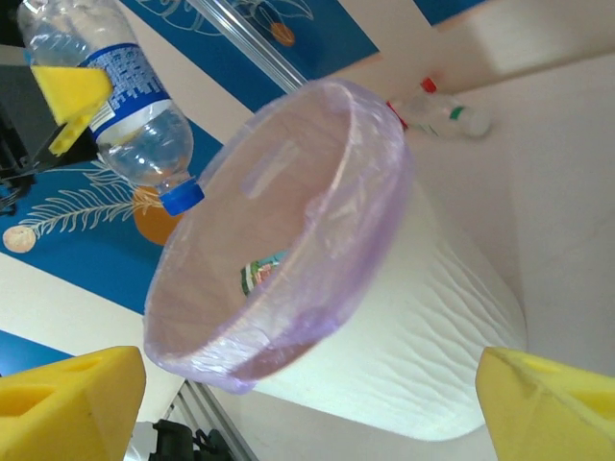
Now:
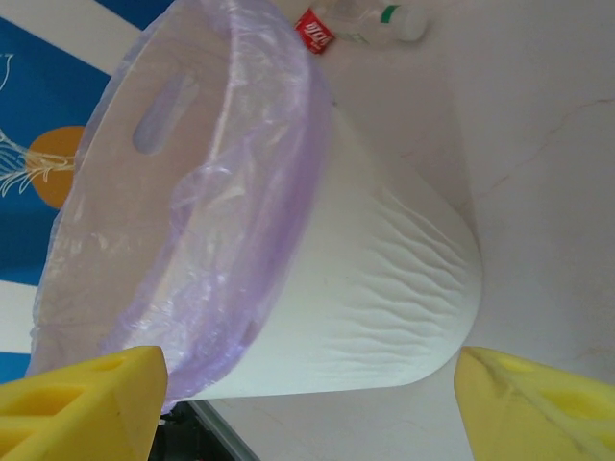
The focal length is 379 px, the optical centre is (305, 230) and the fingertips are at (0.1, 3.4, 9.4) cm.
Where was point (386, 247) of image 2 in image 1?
[441, 288]
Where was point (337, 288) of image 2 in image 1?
[400, 309]
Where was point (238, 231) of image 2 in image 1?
[348, 236]
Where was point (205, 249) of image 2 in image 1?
[324, 243]
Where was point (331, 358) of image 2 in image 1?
[383, 375]
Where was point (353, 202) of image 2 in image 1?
[421, 243]
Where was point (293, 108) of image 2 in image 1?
[392, 162]
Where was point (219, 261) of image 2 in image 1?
[333, 253]
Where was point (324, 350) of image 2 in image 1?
[380, 364]
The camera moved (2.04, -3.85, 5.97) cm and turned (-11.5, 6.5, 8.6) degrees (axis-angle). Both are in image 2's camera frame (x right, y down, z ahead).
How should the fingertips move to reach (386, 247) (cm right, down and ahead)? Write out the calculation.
In image 1: (441, 288)
Lens distortion: small
Without the rotation = (441, 288) rotated by (11.5, -6.5, -8.6) degrees = (395, 194)
Disparity in y = 194 - 247 = -53 px
Pixels from centre = 194 - 230 = -36 px
Depth = (focal length * move down - pixels from centre * move ahead) / disparity = (379 * (-3.85) - (-36) * 5.97) / (-53) = (-1459.15 - (-214.92)) / (-53) = -1244.23 / (-53) = 23.5 cm
Right of the camera = (x - centre x) * depth / focal length = (386 - 305) * 23.5 / 379 = 5.0 cm
Down from the camera = (y - centre y) * depth / focal length = (247 - 230) * 23.5 / 379 = 1.1 cm
Offset = (right, down, depth) - fingertips = (5.0, 1.1, 23.5) - (0.1, 3.4, 9.4) = (4.9, -2.3, 14.1) cm
Between the fingers? no
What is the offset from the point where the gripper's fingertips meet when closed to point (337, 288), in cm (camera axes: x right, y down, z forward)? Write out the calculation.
In image 1: (400, 309)
Lens distortion: small
Without the rotation = (400, 309) rotated by (11.5, -6.5, -8.6) degrees = (359, 220)
Disparity in y = 220 - 288 = -68 px
Pixels from centre = 220 - 230 = -10 px
Depth = (focal length * move down - pixels from centre * move ahead) / disparity = (379 * (-3.85) - (-10) * 5.97) / (-68) = (-1459.15 - (-59.7)) / (-68) = -1399.45 / (-68) = 20.6 cm
Right of the camera = (x - centre x) * depth / focal length = (337 - 305) * 20.6 / 379 = 1.7 cm
Down from the camera = (y - centre y) * depth / focal length = (288 - 230) * 20.6 / 379 = 3.2 cm
Offset = (right, down, depth) - fingertips = (1.7, 3.2, 20.6) - (0.1, 3.4, 9.4) = (1.6, -0.2, 11.2) cm
Between the fingers? no
